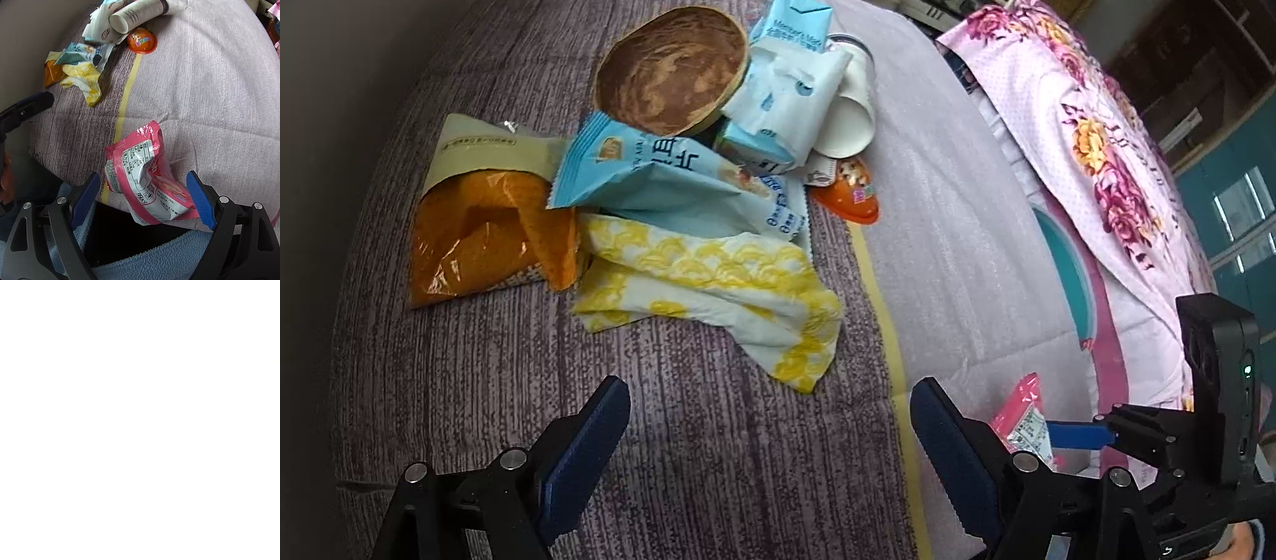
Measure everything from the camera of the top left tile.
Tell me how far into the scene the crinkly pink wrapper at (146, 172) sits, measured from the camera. It's 10.4 centimetres away.
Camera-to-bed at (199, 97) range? The depth is 14.5 centimetres.
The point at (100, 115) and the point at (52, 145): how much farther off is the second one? The point at (52, 145) sits 3.6 centimetres further back.
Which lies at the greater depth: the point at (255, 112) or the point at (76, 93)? The point at (76, 93) lies farther out.
